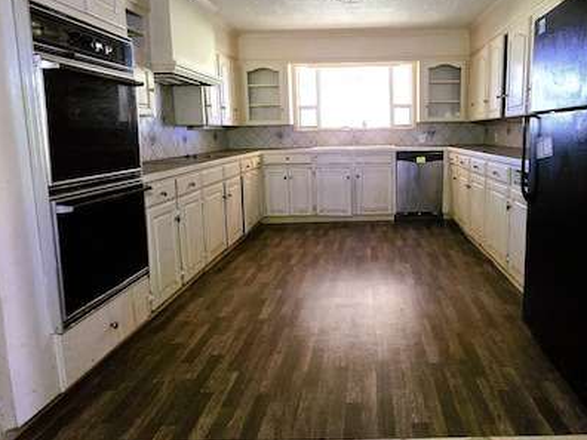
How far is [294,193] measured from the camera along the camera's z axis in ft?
16.3

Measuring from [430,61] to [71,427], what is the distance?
16.3ft

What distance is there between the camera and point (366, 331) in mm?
2243

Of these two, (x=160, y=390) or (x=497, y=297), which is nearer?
(x=160, y=390)

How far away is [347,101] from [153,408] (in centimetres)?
446

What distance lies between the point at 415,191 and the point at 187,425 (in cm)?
377

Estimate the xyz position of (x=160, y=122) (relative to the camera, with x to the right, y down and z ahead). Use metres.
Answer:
(-1.21, -0.96, 3.79)

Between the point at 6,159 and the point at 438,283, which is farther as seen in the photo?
the point at 438,283

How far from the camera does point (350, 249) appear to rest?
380 centimetres

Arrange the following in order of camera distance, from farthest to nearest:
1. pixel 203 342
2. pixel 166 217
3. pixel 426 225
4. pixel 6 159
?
pixel 426 225 → pixel 166 217 → pixel 203 342 → pixel 6 159

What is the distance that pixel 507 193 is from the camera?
2609 millimetres

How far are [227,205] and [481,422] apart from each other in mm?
2911

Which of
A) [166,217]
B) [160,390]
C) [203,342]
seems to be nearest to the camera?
[160,390]

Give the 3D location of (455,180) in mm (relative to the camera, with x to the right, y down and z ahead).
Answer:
(2008, -491, 4257)

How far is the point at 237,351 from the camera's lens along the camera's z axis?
2.20 meters

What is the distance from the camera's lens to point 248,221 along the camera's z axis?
452 cm

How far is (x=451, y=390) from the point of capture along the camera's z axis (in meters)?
1.67

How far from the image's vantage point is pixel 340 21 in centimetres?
433

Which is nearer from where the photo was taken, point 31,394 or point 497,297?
point 31,394

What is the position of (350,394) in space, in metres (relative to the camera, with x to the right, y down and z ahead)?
(0.28, 0.77, 1.74)

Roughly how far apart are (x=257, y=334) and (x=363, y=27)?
13.3ft

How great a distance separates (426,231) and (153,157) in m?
2.96

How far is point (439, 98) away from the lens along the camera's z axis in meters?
4.83
